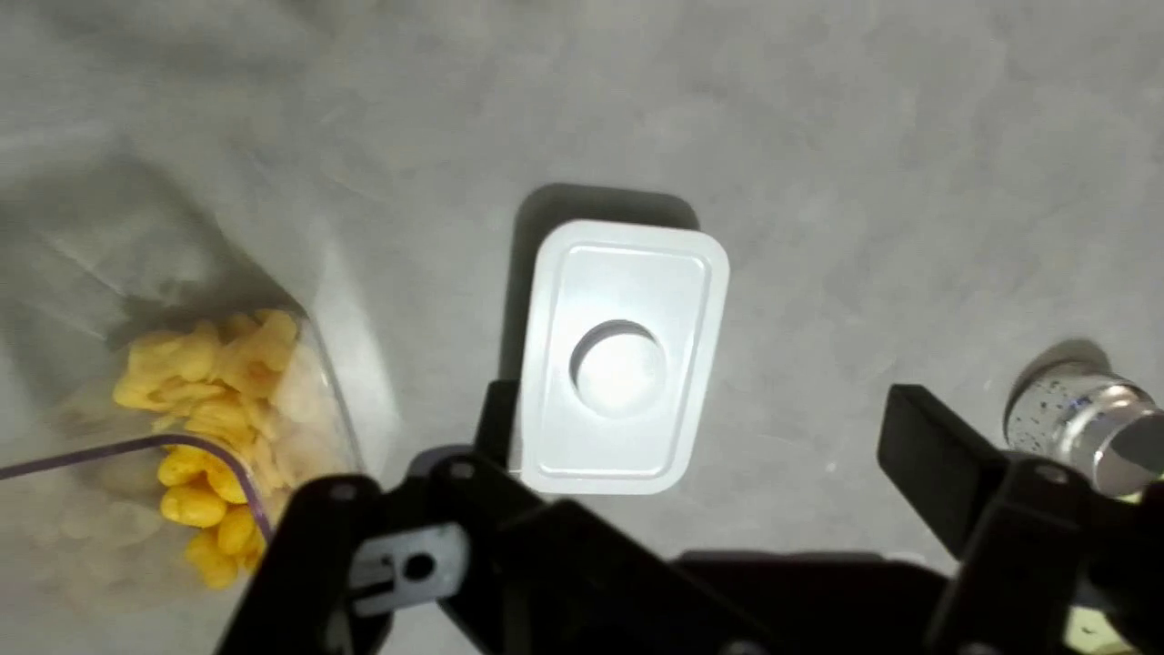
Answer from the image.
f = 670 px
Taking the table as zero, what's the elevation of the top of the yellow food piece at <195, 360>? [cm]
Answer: The top of the yellow food piece at <195, 360> is 4.9 cm above the table.
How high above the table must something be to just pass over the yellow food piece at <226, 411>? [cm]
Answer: The top of the yellow food piece at <226, 411> is 6.1 cm above the table.
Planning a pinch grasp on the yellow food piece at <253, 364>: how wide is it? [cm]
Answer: The breadth of the yellow food piece at <253, 364> is about 2.5 cm.
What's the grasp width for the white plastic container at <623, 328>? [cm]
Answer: The breadth of the white plastic container at <623, 328> is about 10.5 cm.
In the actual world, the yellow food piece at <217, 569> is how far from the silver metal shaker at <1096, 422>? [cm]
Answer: Going straight from the yellow food piece at <217, 569> to the silver metal shaker at <1096, 422> covers 52.0 cm.
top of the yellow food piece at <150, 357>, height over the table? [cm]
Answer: The top of the yellow food piece at <150, 357> is 4.3 cm above the table.
